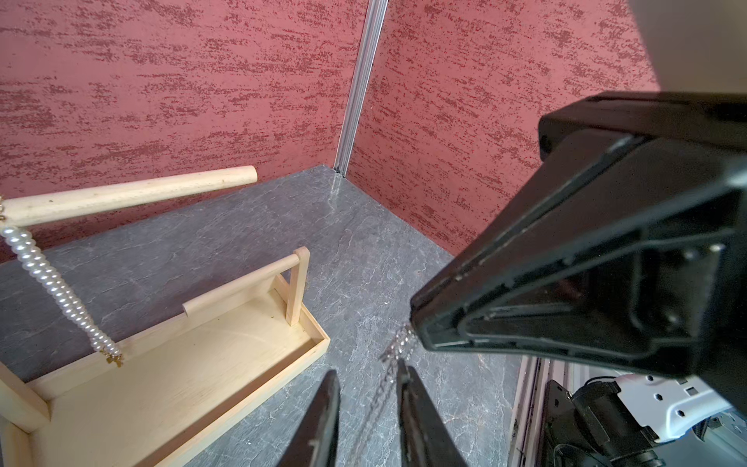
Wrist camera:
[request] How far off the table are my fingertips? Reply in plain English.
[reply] To bring its tips level with the table, the hand must descend 0.313 metres.
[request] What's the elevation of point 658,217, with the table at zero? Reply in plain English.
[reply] Measured up from the table, point 658,217 is at 0.393 metres.
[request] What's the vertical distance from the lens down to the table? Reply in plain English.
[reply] The lens's height over the table is 0.408 metres.
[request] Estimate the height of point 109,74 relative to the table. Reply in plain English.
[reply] Point 109,74 is 0.235 metres above the table.
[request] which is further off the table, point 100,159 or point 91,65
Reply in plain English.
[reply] Of point 100,159 and point 91,65, point 91,65 is higher.
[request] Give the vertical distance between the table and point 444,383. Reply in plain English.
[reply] Measured up from the table, point 444,383 is at 0.000 metres.
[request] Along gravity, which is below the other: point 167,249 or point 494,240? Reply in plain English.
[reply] The one that's lower is point 167,249.
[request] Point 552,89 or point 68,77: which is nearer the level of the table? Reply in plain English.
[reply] The one that's lower is point 68,77.
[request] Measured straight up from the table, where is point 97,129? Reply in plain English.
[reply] Measured up from the table, point 97,129 is at 0.161 metres.
